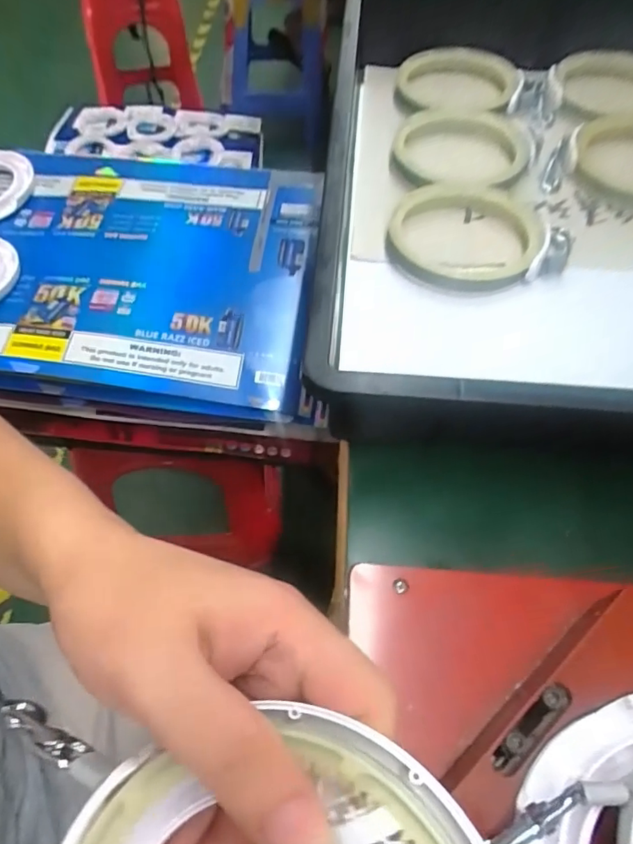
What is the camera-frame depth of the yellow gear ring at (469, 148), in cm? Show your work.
Edges: (391, 147), (531, 151)
Actual size across the view: about 13.3 cm
Size in pixels = sqrt((531 - 391)^2 + (151 - 147)^2) = 140 px
Focal length: about 510 px
Distance = focal length * actual size / size in pixels = 510 * 13.3 / 140 = 48.5 cm
